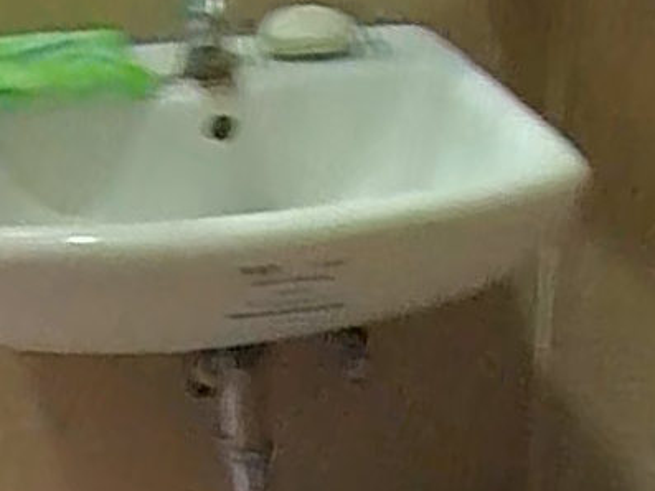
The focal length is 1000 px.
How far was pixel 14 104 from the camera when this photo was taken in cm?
70.0

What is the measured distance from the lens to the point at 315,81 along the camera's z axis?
2.527 feet

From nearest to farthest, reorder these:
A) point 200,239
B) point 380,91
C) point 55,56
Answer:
point 200,239 < point 55,56 < point 380,91

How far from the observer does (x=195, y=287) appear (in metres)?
0.584

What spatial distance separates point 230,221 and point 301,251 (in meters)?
0.044

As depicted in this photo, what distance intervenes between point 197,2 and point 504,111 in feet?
0.778

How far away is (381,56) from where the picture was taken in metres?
0.790

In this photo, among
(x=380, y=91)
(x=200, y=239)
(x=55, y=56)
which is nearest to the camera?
(x=200, y=239)

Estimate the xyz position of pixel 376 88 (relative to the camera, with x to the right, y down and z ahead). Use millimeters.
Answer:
(38, -121, 774)

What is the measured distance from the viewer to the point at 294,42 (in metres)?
0.777

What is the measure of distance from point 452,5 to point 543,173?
13.7cm

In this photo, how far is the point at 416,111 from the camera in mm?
768

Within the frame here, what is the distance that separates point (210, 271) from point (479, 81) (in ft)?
0.879

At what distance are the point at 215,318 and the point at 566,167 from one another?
0.255 meters

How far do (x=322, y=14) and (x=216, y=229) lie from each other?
10.94 inches

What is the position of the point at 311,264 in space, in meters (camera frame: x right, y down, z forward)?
(-0.010, 0.011, 0.577)

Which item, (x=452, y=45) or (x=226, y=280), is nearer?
(x=226, y=280)

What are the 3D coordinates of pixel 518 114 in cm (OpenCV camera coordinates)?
(13.3, -9.1, 70.0)

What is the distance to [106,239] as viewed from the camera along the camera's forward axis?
22.60 inches

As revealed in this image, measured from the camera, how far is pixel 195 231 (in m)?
0.570

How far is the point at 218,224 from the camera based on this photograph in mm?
571

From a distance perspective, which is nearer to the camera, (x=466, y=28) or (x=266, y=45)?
(x=466, y=28)

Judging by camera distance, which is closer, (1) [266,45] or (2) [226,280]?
(2) [226,280]
